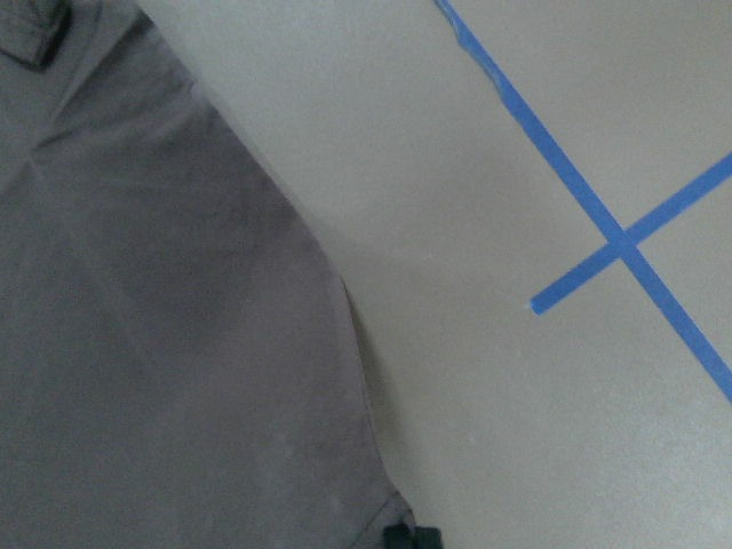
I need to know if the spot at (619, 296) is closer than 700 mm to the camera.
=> yes
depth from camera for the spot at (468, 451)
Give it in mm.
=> 300 mm.
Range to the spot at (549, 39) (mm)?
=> I'd say 296 mm.
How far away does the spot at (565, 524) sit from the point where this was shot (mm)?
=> That's 291 mm.
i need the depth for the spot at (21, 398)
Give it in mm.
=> 320 mm.
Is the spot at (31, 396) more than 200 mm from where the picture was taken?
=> yes
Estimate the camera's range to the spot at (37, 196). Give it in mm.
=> It's about 319 mm away.
